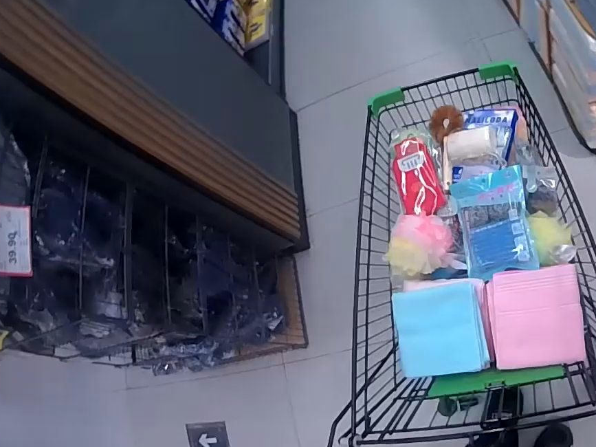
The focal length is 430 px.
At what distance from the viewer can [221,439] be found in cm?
191.0

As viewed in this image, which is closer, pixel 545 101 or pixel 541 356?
pixel 541 356

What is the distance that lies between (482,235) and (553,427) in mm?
843

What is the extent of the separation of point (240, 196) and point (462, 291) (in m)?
0.911

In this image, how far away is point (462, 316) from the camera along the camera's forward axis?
758 mm

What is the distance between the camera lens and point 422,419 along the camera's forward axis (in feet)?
3.552

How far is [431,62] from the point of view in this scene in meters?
1.853

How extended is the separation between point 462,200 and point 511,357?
13.50 inches

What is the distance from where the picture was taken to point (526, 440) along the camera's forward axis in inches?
42.42

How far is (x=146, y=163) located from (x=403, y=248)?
769 mm

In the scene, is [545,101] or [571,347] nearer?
[571,347]

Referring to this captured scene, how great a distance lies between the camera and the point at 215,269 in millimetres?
1389

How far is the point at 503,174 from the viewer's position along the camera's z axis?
783 millimetres

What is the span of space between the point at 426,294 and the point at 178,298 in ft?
2.485

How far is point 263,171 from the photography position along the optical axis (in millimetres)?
1714

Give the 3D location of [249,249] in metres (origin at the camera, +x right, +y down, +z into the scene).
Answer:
(-0.184, 0.095, 1.587)

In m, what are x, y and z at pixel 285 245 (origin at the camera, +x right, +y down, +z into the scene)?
(-0.051, 0.087, 1.736)

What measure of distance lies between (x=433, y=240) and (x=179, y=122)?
935 millimetres

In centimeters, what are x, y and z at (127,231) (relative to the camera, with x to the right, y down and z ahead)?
(-47.3, 2.2, 109.0)

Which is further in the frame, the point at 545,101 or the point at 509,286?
the point at 545,101

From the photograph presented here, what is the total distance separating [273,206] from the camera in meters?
1.638
